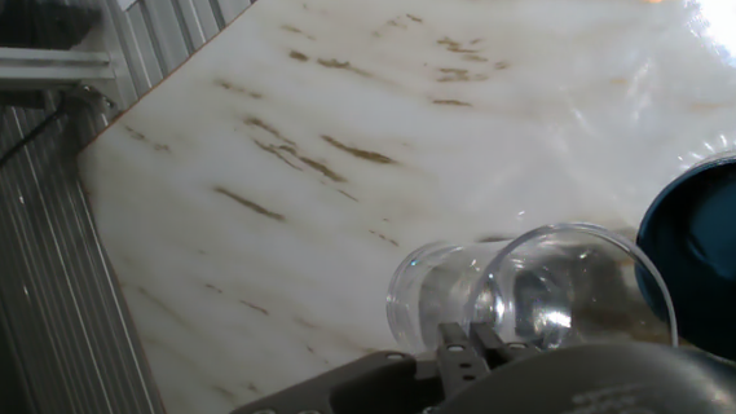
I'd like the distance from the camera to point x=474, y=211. 15.8 inches.
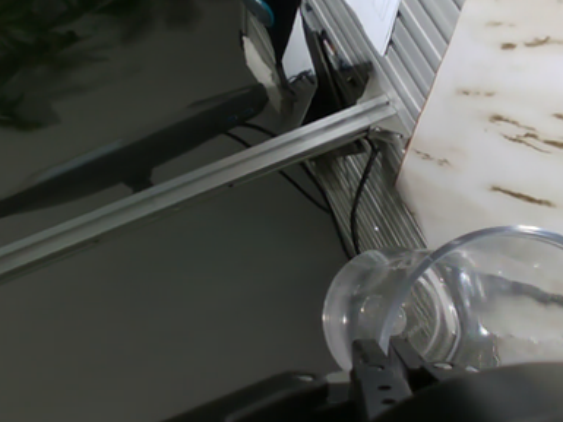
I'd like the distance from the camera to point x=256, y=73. 50.8 inches.
